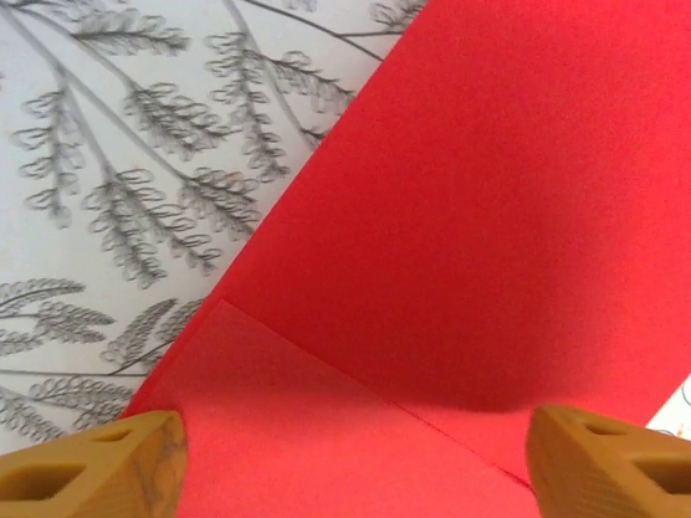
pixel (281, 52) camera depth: 8.6 cm
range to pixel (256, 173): 8.9 cm
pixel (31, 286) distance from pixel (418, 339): 7.2 cm
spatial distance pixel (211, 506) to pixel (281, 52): 9.1 cm
